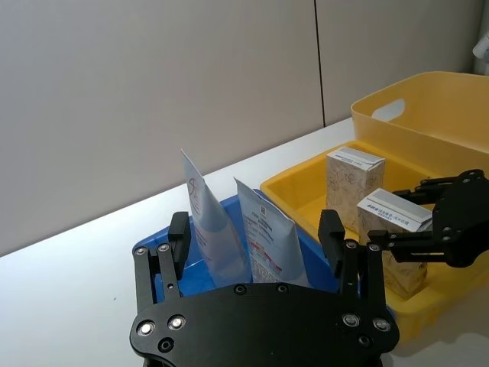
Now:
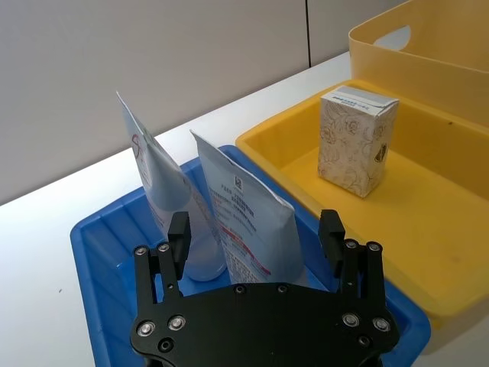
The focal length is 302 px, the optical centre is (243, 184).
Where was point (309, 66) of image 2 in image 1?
[324, 125]
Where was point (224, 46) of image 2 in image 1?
[253, 110]
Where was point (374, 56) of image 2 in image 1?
[370, 124]
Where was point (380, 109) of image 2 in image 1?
[370, 166]
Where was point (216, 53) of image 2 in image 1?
[246, 116]
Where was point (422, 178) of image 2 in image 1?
hidden
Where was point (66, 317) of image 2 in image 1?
[122, 318]
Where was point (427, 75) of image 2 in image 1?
[409, 140]
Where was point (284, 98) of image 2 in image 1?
[302, 152]
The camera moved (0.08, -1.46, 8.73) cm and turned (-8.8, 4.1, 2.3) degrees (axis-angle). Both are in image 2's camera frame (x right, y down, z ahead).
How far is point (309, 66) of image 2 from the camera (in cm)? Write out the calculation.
Match in image 1: (324, 125)
Lens distortion: small
Corrected for the turn = (324, 125) rotated by (8.8, -4.1, -2.3) degrees = (301, 73)
Disparity in x = 301 - 309 = -8 px, too small to triangulate
Depth by eye ~ 59.4 cm
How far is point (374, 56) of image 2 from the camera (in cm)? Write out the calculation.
Match in image 1: (370, 124)
Lens distortion: small
Corrected for the turn = (370, 124) rotated by (8.8, -4.1, -2.3) degrees = (347, 71)
Disparity in x = 347 - 374 = -27 px
Pixels from centre = 347 - 243 = 104 px
Depth = (focal length * move right - pixels from centre * move ahead) / disparity = (302 * 0.08 - 104 * 8.73) / (-27) = (24.16 - 907.92) / (-27) = -883.76 / (-27) = 32.7 cm
